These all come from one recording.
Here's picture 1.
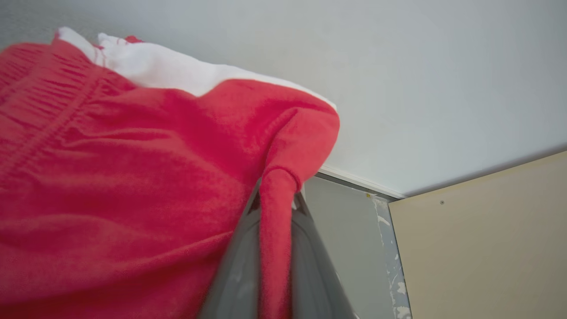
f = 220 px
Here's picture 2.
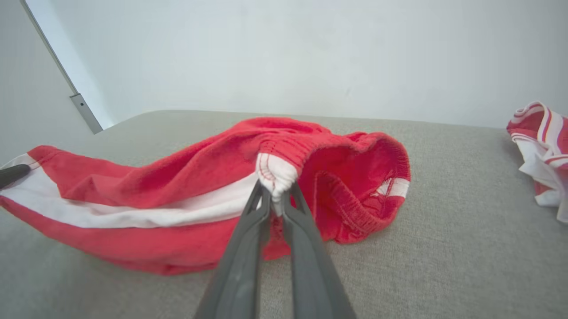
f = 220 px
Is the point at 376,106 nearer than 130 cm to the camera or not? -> yes
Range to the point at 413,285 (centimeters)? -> 15.5 cm
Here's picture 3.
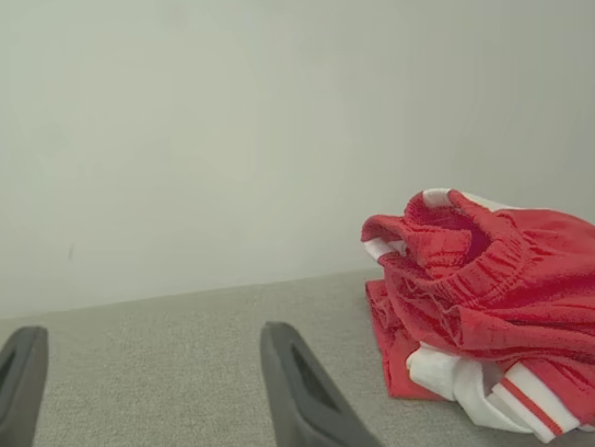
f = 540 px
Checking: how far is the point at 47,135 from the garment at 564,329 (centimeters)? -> 50.3 cm
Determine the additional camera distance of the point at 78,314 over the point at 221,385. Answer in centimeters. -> 9.6 cm
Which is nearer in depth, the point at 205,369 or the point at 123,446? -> the point at 123,446
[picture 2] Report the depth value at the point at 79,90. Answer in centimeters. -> 96.2 cm
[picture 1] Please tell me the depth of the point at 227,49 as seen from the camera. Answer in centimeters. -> 34.7 cm
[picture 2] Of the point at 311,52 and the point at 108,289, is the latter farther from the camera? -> no
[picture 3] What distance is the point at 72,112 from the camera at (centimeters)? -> 56.2 cm
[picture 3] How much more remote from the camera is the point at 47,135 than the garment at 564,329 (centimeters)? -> 29.2 cm
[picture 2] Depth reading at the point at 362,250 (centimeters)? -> 18.1 cm
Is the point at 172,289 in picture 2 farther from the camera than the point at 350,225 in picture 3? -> no
